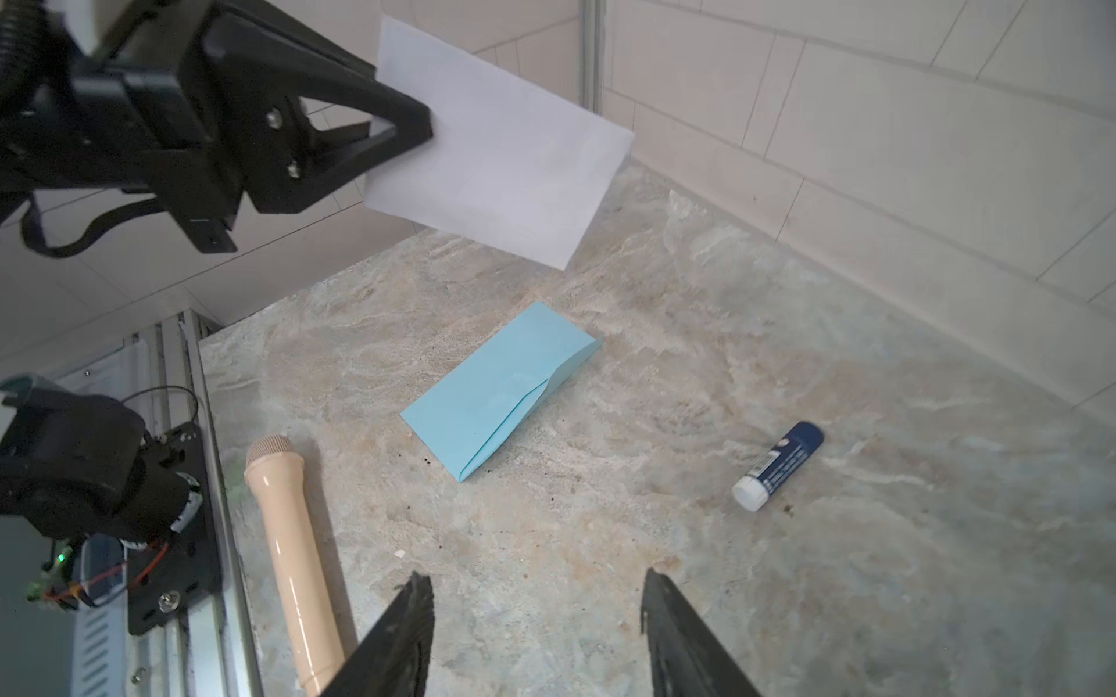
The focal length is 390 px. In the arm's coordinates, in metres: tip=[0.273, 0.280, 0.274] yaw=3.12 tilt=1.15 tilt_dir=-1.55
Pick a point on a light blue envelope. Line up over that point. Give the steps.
Light blue envelope: at (467, 415)
Going straight down, the gripper lands at: (566, 675)
Gap right in the picture: about -0.099 m
Gap up in the picture: about 0.219 m
Picture right, in the arm's axes = (cos(yaw), sin(yaw)) = (cos(3.12), sin(3.12)) = (-1.000, 0.022)
Picture up, in the arm's axes = (-sin(yaw), cos(yaw)) = (-0.022, -1.000)
Move = gap right * picture right + gap up * picture up = -0.099 * (-1.000, 0.022) + 0.219 * (-0.022, -1.000) = (0.094, -0.221) m
New position = tip + move = (0.273, 0.280) + (0.094, -0.221) = (0.367, 0.059) m
Length of the move = sqrt(0.094^2 + (-0.221)^2) = 0.240 m
Lined up already (within 0.02 m)? 0.240 >= 0.02, so no
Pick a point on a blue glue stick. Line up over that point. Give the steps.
Blue glue stick: at (796, 446)
Going straight down, the gripper lands at: (566, 675)
Gap right in the picture: about 0.216 m
Gap up in the picture: about 0.152 m
Picture right, in the arm's axes = (cos(yaw), sin(yaw)) = (cos(3.12), sin(3.12)) = (-1.000, 0.022)
Picture up, in the arm's axes = (-sin(yaw), cos(yaw)) = (-0.022, -1.000)
Move = gap right * picture right + gap up * picture up = 0.216 * (-1.000, 0.022) + 0.152 * (-0.022, -1.000) = (-0.219, -0.147) m
New position = tip + move = (0.273, 0.280) + (-0.219, -0.147) = (0.054, 0.133) m
Length of the move = sqrt((-0.219)^2 + (-0.147)^2) = 0.264 m
Lined up already (within 0.02 m)? 0.264 >= 0.02, so no
